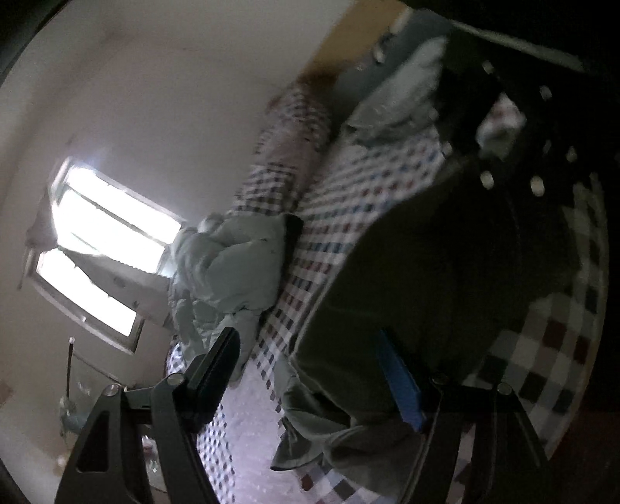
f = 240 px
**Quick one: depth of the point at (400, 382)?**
It's about 3.1 in away.

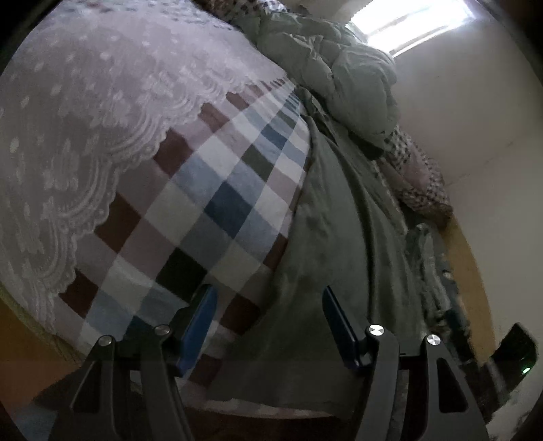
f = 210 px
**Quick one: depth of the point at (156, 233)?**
It's about 3.8 in away.

